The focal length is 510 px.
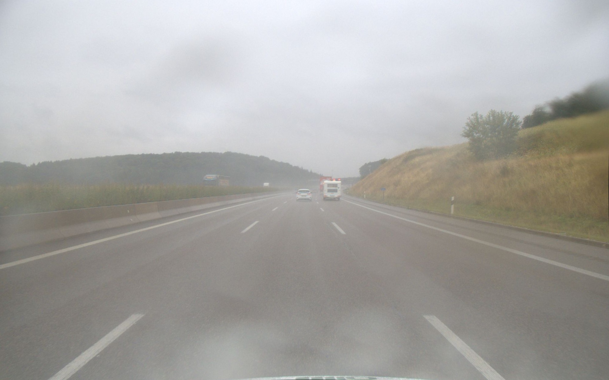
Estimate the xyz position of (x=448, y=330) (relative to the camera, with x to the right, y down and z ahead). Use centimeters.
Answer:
(152, 150, 560)

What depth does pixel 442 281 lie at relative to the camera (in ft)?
28.0

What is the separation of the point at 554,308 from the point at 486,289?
1307 millimetres

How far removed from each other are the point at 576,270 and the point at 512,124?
45.5 metres

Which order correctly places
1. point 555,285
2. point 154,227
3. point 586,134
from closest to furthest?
point 555,285 → point 154,227 → point 586,134

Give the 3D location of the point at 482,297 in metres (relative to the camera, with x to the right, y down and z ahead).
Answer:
(2.48, 1.51, 7.34)

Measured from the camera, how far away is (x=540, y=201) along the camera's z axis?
26.6 meters

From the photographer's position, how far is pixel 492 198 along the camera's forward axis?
109 feet

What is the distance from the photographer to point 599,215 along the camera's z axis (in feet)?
66.3

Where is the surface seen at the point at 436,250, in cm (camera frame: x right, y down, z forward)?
(326, 157, 1318)

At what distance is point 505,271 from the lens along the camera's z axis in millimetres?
9591

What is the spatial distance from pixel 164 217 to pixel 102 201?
6.03 metres

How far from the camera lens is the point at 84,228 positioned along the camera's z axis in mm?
16103

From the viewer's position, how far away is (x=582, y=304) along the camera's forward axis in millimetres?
6853

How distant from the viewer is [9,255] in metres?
11.6

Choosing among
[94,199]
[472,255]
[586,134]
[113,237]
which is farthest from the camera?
[586,134]

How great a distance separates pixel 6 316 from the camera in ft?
20.0

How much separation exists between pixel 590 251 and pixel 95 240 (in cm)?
1350

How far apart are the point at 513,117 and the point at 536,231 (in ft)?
123

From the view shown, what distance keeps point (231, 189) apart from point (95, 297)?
151ft

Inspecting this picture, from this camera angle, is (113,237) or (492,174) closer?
(113,237)

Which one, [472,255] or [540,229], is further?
[540,229]

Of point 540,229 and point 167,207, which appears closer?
point 540,229
